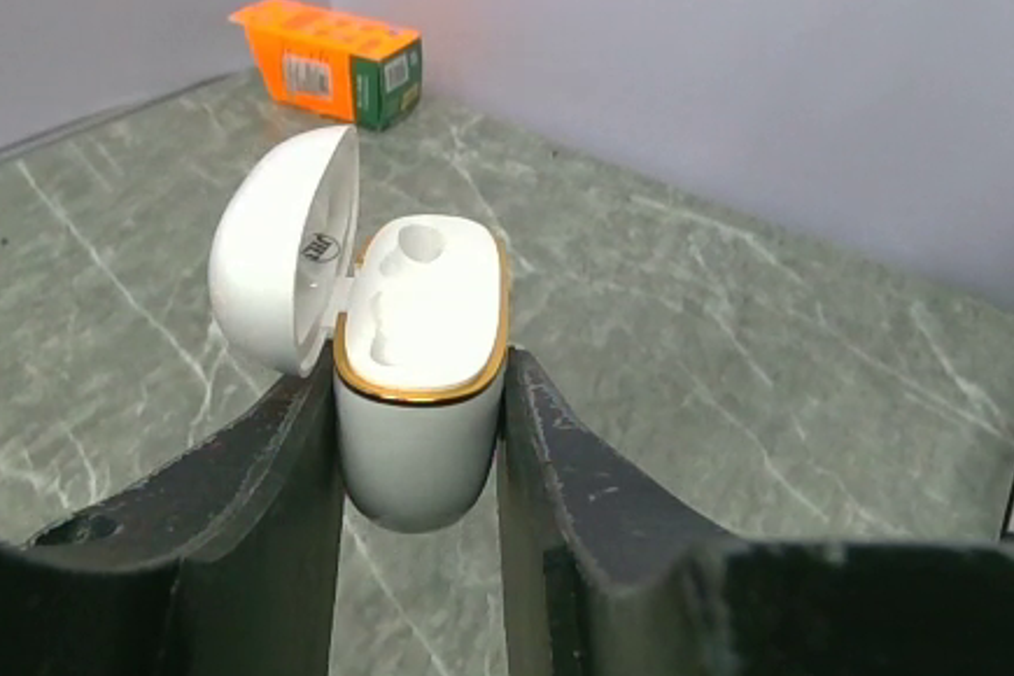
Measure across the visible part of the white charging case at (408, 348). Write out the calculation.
Physical span ≈ 5.1 cm
Opposite edges: (262, 159), (491, 454)
Apparent span = √((491 − 262)² + (454 − 159)²) = 373 px
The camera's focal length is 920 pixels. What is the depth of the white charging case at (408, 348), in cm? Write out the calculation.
Depth = focal length × physical span ÷ apparent span = 920 × 5.1 ÷ 373 = 12.6 cm
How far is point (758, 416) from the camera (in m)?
0.537
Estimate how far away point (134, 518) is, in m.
0.079
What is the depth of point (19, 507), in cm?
44.1
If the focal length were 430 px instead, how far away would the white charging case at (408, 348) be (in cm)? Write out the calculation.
Depth = focal length × physical span ÷ apparent span = 430 × 5.1 ÷ 373 = 5.9 cm
